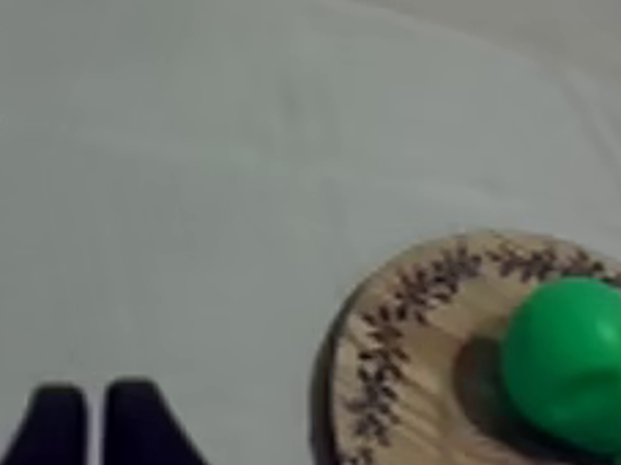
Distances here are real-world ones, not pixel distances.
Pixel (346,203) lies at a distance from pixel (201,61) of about 123 millimetres.
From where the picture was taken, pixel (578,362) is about 422 millimetres away.
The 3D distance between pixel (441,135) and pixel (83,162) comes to 239 millimetres.
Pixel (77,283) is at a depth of 411 millimetres.
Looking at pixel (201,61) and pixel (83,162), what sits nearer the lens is pixel (83,162).
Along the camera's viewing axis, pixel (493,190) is 605 millimetres out.
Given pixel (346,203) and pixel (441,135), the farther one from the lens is pixel (441,135).
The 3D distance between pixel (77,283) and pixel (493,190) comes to 280 millimetres.
